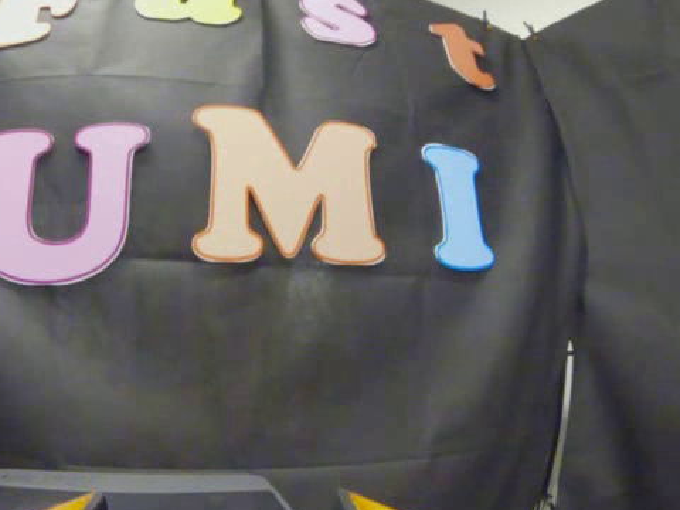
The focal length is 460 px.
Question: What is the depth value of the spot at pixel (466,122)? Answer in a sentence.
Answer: It's 97.7 cm away.

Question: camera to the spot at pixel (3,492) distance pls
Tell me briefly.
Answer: About 32.2 cm from the camera.

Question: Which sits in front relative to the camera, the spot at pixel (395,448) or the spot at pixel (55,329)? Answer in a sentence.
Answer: The nearer one is the spot at pixel (55,329).

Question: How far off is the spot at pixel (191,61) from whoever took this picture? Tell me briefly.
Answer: Looks like 74.9 cm.

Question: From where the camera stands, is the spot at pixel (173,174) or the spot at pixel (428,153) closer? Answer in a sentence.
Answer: Pretty sure it's the spot at pixel (173,174).

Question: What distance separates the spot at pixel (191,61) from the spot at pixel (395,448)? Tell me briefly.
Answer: Roughly 86.0 cm.

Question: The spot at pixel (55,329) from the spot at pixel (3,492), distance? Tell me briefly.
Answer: Best guess: 30.8 cm.

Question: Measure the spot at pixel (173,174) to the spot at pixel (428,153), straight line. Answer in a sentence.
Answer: I'd say 48.9 cm.

